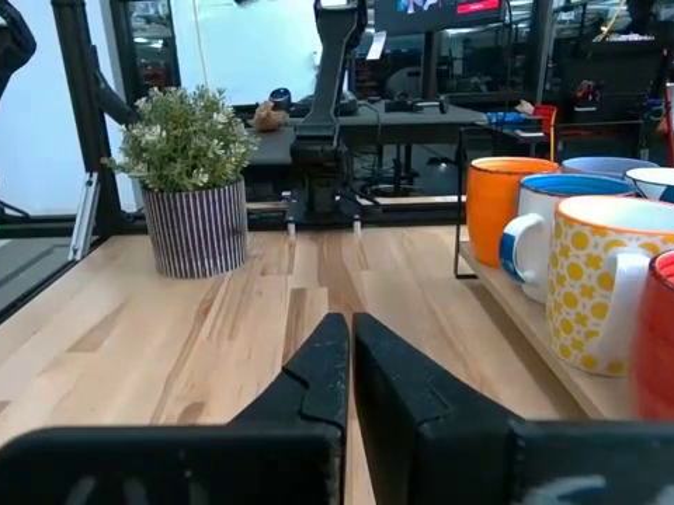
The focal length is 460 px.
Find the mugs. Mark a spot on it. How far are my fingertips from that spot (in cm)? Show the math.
Where the fingertips would meet: pixel (354, 332), depth ≈ 10.9 cm
Mugs: pixel (610, 282), depth ≈ 27.4 cm
Ahead = object depth - fingertip depth = 27.4 - 10.9 = 16.5 cm
Right of the fingertips ≈ 17.1 cm
Down from the fingertips ≈ -0.2 cm
Straight-line distance = √(ahead² + right² + down²) = √(16.5² + 17.1² + (-0.2)²) = 23.8 cm
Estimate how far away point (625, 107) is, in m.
2.095
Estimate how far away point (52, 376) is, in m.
0.404
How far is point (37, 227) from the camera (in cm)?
77.4
